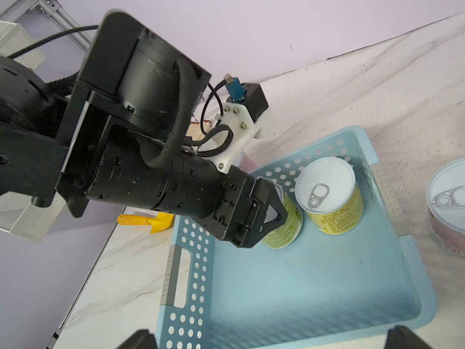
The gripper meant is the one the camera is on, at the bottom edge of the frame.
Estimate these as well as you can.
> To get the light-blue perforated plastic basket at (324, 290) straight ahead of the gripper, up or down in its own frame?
Down.
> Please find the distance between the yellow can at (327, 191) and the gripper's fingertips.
Roughly 8.7 inches.
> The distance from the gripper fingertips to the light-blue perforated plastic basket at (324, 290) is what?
Roughly 8.9 inches.
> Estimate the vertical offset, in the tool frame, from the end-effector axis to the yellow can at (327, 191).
1.4 inches down.
